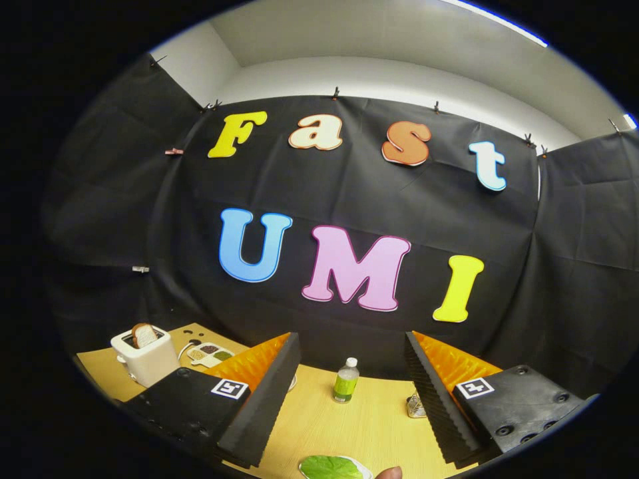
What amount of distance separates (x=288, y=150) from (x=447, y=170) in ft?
2.061

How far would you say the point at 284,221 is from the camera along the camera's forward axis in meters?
0.802

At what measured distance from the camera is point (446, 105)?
717 millimetres

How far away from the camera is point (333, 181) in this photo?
2.512ft

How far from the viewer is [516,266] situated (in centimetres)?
58.6

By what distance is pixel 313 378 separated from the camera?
62.7 cm

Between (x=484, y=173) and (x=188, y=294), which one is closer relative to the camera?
(x=484, y=173)

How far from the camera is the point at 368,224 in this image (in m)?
0.730

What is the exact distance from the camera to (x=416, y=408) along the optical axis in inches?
15.11

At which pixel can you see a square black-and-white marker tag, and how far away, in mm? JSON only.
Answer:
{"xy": [229, 388], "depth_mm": 58}

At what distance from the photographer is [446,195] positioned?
67.1cm

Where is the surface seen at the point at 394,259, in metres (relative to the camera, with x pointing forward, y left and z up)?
(0.699, -0.250, -0.078)

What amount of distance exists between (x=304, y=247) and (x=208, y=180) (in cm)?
61.9

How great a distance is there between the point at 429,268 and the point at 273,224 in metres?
0.594

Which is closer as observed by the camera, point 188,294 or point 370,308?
point 370,308

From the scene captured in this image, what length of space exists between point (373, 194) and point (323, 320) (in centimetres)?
55.0

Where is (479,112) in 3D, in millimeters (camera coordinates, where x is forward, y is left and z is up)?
(678, -743, 753)
